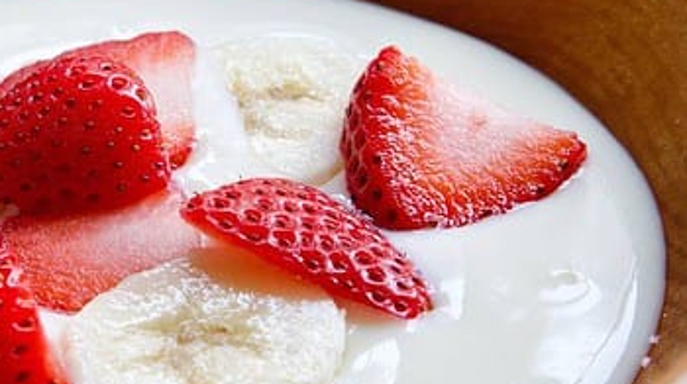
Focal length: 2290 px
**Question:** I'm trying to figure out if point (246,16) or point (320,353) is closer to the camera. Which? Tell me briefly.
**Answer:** It looks like point (320,353) is nearer.

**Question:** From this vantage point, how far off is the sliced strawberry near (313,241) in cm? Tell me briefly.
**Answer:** Around 25.6 cm.

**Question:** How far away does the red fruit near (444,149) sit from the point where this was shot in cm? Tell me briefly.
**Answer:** Approximately 27.7 cm.

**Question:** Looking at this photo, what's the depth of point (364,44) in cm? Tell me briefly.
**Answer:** Maybe 31.1 cm.

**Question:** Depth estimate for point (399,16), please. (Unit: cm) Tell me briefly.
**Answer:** About 31.9 cm.

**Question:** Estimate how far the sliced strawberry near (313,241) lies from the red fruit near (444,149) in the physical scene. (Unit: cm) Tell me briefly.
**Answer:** Looks like 2.8 cm.

